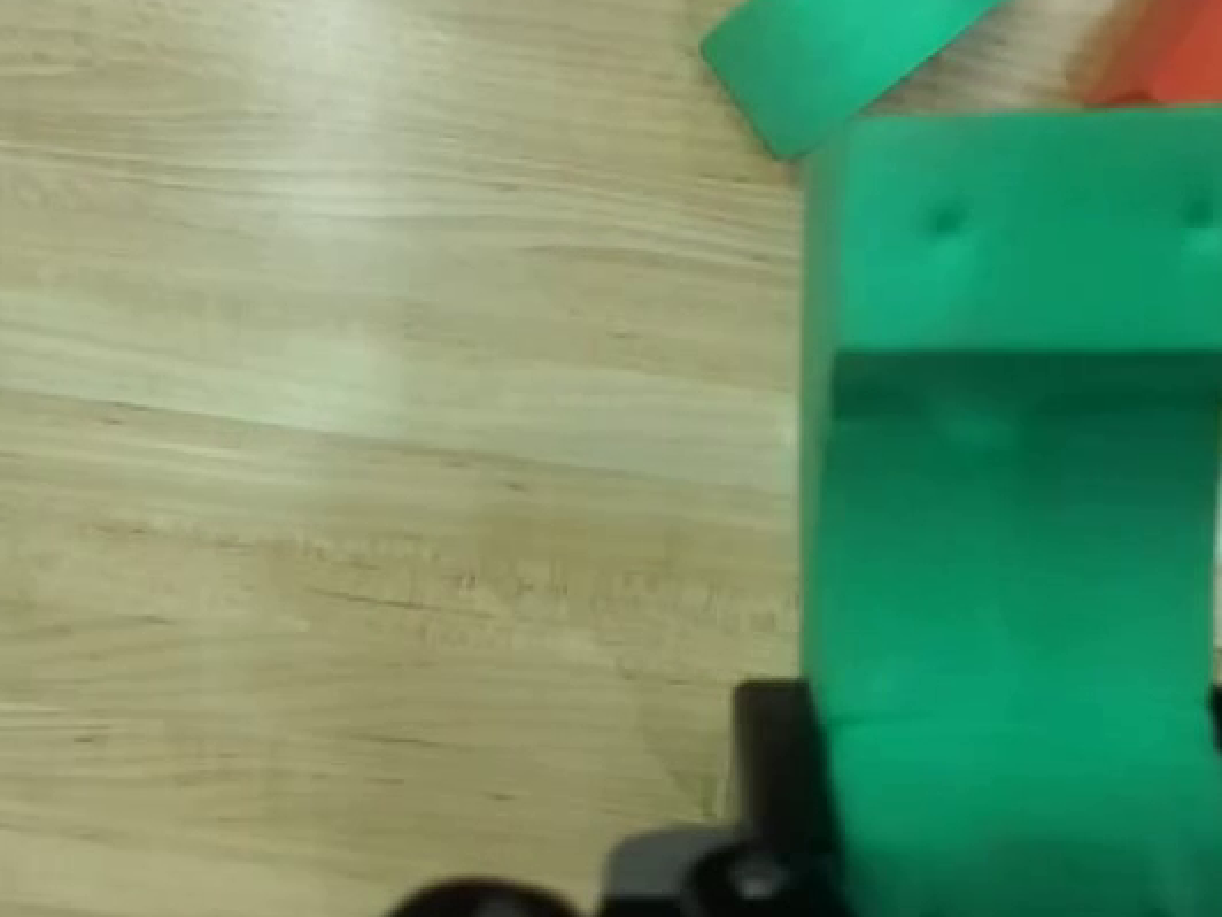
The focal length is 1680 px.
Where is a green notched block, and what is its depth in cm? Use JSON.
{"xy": [1060, 253], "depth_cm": 13.8}
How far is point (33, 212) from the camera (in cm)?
40.8
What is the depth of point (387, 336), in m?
0.427
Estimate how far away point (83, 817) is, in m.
0.435
